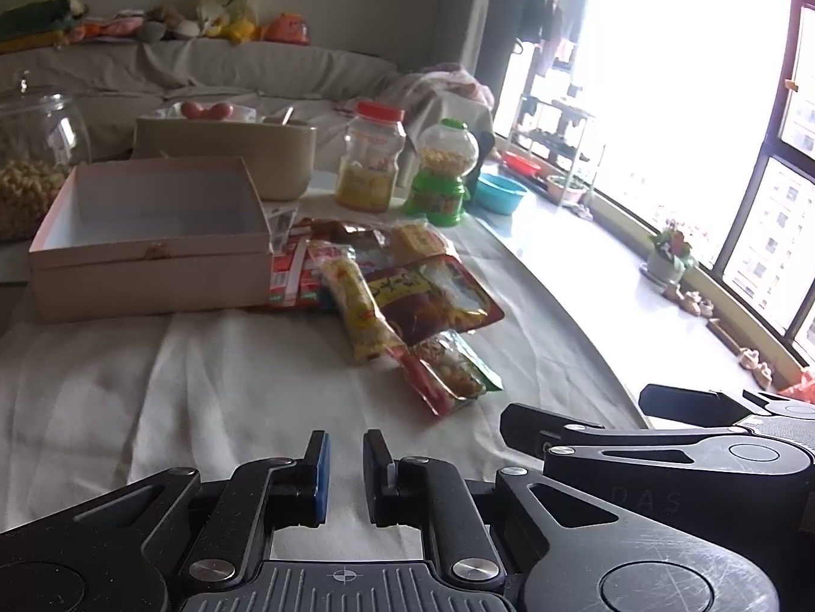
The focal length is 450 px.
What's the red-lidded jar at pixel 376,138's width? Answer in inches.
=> 2.8
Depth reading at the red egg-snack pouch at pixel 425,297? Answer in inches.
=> 15.4
